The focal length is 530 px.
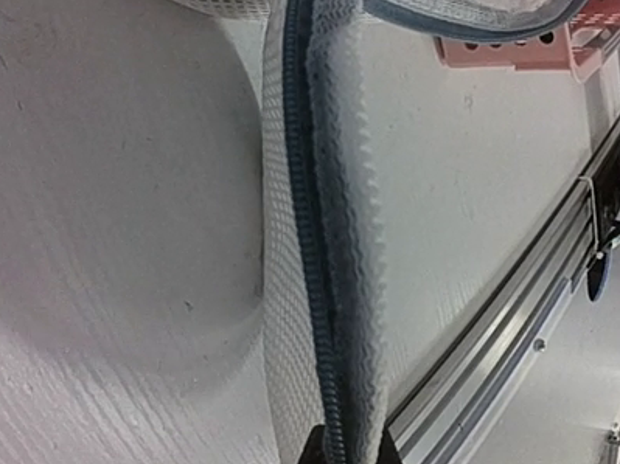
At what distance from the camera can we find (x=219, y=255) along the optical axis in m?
0.20

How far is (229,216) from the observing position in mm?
205

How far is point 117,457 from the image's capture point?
0.18 m

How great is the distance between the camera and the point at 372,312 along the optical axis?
0.240ft

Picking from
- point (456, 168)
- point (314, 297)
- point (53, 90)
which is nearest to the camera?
point (314, 297)

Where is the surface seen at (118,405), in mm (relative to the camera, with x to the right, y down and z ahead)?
(-70, 64, 179)

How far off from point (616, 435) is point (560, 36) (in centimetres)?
79.9

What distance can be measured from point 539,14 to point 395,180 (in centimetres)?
12.8

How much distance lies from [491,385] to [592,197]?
254 mm

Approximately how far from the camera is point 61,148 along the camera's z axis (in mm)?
155

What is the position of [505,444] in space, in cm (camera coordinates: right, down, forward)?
(16.7, 19.1, 42.2)

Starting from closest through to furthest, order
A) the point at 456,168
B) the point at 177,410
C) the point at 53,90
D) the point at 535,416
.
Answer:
the point at 53,90
the point at 177,410
the point at 456,168
the point at 535,416

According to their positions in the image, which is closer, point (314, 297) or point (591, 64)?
point (314, 297)

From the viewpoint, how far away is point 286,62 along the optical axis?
7.7 centimetres

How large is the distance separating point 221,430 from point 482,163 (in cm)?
24.0

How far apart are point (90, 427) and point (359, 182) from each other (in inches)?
5.96

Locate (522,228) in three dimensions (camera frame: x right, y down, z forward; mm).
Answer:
(170, 0, 402)

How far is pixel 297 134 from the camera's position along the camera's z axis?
0.07 m

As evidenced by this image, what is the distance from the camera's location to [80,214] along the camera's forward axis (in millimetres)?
163

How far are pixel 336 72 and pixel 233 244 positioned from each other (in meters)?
0.14

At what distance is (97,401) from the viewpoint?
173 millimetres

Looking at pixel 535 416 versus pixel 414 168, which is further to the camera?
pixel 535 416
